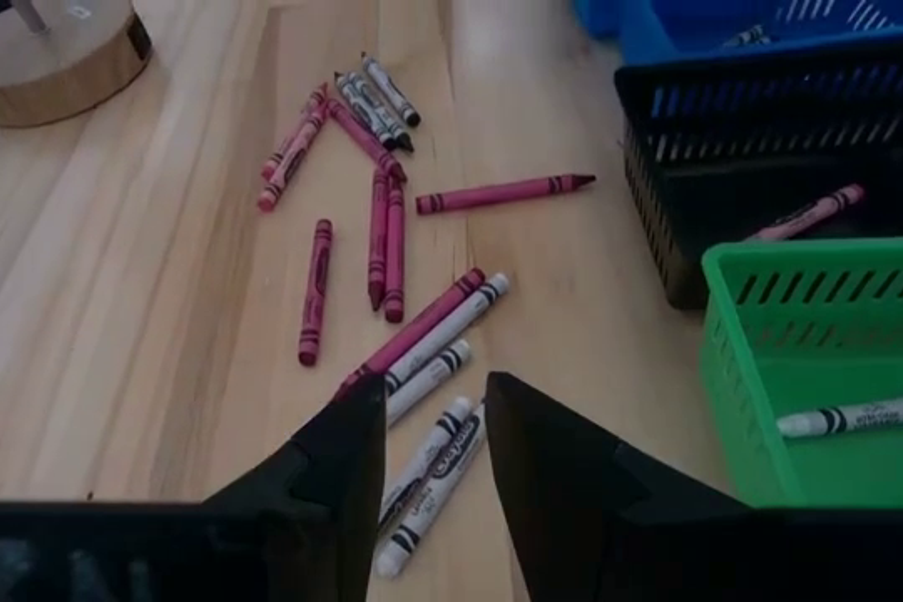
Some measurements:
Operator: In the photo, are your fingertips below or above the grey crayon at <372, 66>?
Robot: below
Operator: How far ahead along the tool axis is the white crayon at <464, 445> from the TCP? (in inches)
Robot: 3 in
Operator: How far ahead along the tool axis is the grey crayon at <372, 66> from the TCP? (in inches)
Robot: 12 in
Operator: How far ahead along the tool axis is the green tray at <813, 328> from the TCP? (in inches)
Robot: 3 in
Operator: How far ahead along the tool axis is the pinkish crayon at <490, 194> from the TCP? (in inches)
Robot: 7 in
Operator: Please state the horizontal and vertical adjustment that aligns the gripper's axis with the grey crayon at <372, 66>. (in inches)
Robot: 1 in to the left, 3 in up
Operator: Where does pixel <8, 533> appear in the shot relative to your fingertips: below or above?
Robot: below
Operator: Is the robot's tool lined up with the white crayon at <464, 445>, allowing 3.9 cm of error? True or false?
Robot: false
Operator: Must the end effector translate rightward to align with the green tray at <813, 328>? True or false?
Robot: true
